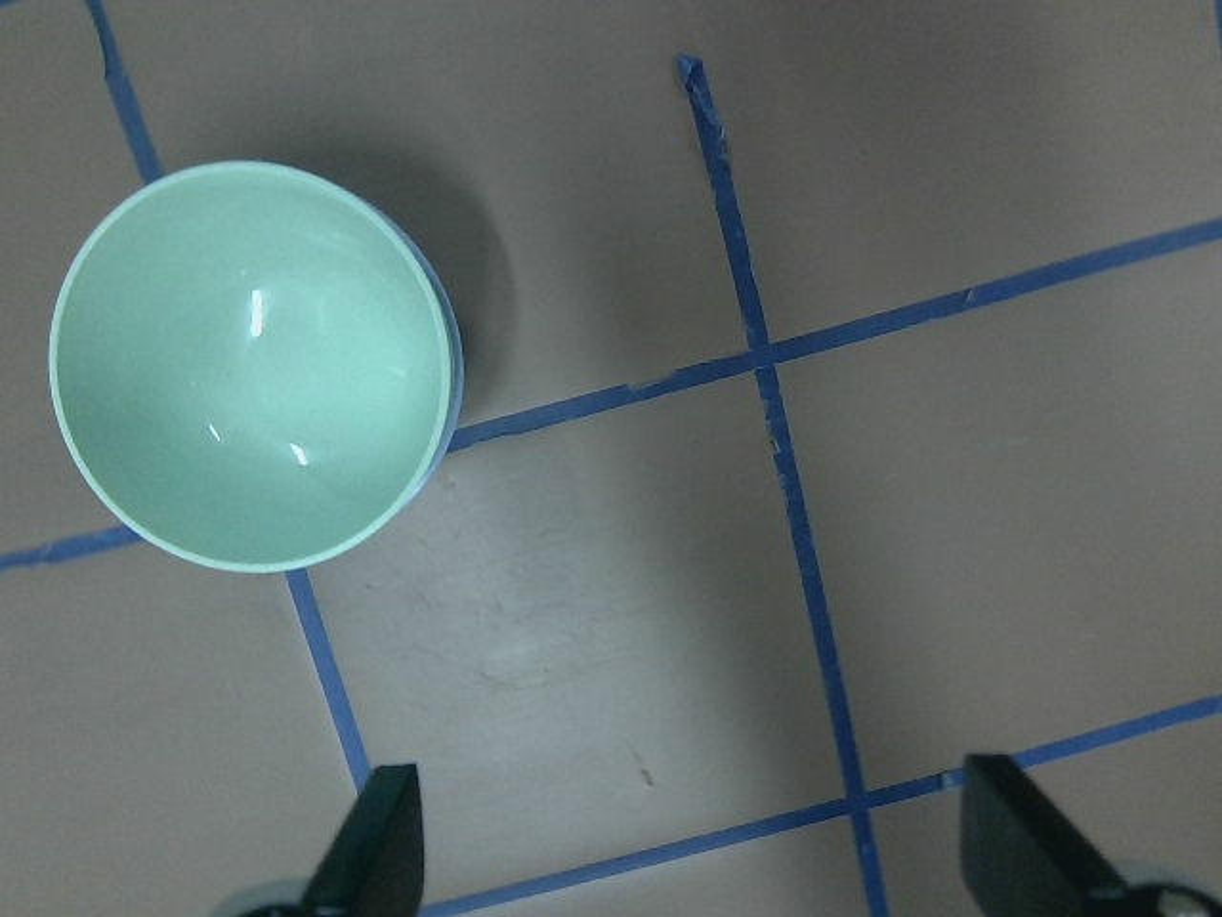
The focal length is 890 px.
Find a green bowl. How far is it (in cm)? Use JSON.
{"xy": [256, 354], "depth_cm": 39.2}
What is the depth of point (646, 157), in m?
0.397
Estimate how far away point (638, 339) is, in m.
0.412
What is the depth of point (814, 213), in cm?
40.6
